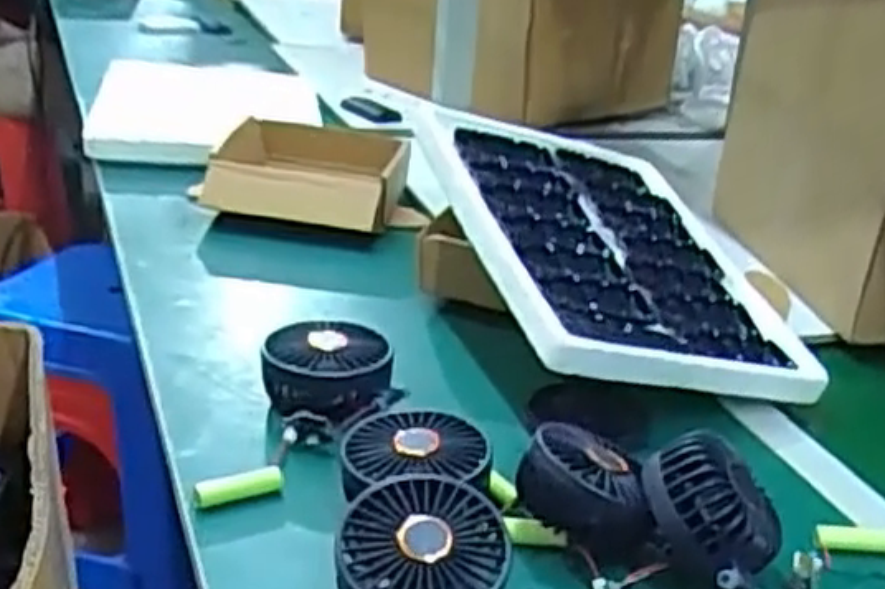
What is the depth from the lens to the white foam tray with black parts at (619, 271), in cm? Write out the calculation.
Opposite edges: (417, 111), (820, 397)
Real size across the view ≈ 41.4 cm
Size in pixels = sqrt((820 - 417)^2 + (397 - 111)^2) = 494 px
Focal length ≈ 1090 px
Depth = focal length * real size / size in pixels = 1090 * 41.4 / 494 = 91.3 cm
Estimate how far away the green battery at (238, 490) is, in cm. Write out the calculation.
Opposite edges: (193, 498), (283, 477)
Real size across the view ≈ 5.5 cm
Size in pixels = sqrt((283 - 193)^2 + (498 - 477)^2) = 92 px
Depth = focal length * real size / size in pixels = 1090 * 5.5 / 92 = 65.2 cm
